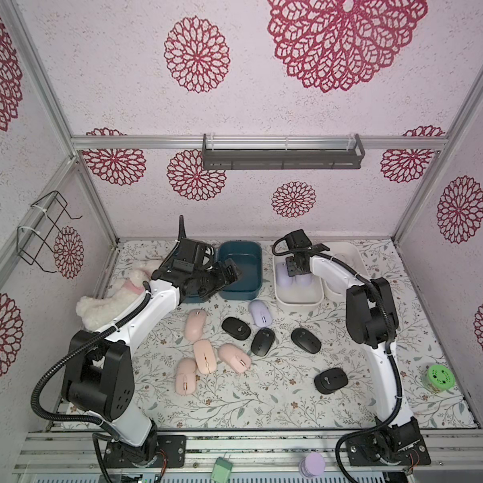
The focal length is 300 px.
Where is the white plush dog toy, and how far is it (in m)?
(85, 306), 0.953 m
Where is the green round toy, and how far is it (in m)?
(439, 377), 0.830 m
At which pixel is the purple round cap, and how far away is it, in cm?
(312, 464), 65.9 cm
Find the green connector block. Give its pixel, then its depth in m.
(222, 469), 0.711 m
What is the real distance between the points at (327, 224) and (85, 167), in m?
0.925
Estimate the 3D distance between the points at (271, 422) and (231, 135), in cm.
84.8
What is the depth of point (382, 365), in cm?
64.1
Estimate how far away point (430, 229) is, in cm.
108.3
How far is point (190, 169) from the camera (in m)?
1.039
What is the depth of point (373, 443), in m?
0.758
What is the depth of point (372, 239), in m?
1.248
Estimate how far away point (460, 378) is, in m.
0.922
